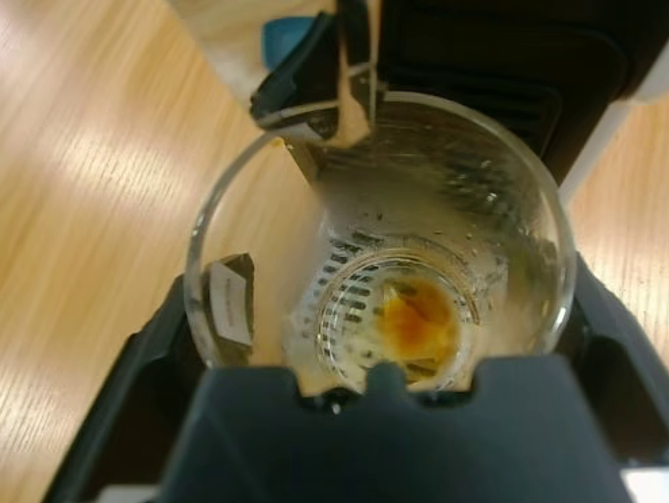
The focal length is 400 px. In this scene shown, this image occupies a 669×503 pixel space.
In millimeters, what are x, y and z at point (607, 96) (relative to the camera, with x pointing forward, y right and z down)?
(73, 51, -29)

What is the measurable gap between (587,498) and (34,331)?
0.258 m

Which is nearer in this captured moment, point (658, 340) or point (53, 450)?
point (658, 340)

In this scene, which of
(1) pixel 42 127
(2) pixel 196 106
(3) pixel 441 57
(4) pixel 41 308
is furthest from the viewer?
(1) pixel 42 127

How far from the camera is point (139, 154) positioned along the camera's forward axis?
0.247 meters

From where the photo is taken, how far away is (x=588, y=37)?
0.064m

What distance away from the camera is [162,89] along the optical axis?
26.0 centimetres

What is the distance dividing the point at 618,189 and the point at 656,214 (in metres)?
0.019

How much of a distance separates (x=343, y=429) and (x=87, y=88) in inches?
11.80

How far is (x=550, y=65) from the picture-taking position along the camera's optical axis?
2.80 inches

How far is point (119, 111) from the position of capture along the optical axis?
26.2 cm

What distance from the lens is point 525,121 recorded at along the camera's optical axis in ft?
0.277

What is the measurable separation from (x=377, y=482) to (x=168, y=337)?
0.199ft

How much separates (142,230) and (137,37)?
0.455 ft

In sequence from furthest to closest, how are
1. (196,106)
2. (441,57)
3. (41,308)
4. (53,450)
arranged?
(196,106) > (41,308) > (53,450) > (441,57)

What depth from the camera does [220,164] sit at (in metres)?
0.232

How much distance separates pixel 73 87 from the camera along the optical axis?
0.913 feet

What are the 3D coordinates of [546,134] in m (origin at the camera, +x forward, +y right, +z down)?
(0.086, 0.047, -0.026)

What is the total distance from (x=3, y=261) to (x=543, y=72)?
0.926 ft

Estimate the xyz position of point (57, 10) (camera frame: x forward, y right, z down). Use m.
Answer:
(0.311, -0.194, -0.169)

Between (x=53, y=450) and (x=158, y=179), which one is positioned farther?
(x=158, y=179)

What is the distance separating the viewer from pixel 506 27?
6.8 centimetres

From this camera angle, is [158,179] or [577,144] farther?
[158,179]
